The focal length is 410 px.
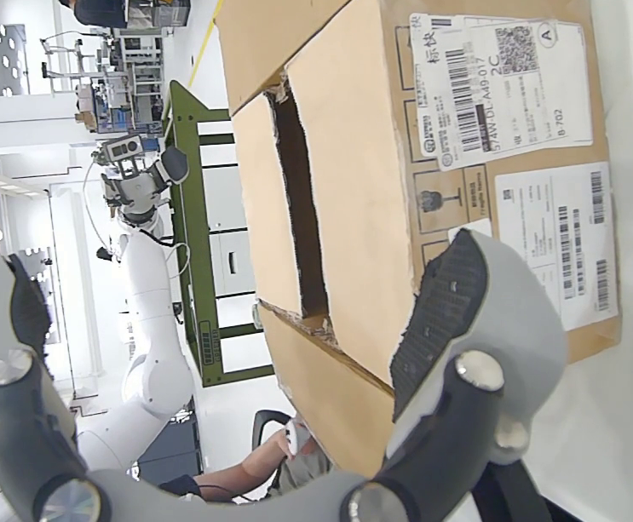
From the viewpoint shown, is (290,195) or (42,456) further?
(290,195)

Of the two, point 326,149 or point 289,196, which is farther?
point 289,196

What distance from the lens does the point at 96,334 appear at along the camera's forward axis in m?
6.15

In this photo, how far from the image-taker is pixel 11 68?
5194 mm

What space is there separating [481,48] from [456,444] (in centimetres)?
24.4

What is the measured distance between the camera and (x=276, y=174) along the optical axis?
38.4 cm

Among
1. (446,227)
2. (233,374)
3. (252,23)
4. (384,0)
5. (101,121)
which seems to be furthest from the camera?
(101,121)

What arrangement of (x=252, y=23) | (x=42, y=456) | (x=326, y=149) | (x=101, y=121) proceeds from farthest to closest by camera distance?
1. (x=101, y=121)
2. (x=252, y=23)
3. (x=326, y=149)
4. (x=42, y=456)

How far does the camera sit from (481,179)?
25.0cm

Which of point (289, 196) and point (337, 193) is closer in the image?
point (337, 193)

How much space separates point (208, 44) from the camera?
335.1 centimetres

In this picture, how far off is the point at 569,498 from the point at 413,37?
0.37 m

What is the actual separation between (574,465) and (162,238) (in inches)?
26.30

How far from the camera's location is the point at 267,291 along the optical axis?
1.558 feet

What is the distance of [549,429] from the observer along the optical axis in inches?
14.51

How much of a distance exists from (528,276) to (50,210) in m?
7.38

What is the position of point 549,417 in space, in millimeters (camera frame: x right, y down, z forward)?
(188, 128, 366)

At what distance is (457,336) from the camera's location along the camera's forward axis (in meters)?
0.09

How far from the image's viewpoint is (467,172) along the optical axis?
246 mm

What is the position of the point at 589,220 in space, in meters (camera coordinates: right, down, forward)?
(0.174, -0.026, 0.285)

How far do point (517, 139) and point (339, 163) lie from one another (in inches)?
4.29

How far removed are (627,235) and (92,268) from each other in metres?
6.90

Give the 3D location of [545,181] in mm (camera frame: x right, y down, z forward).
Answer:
(142, -50, 274)
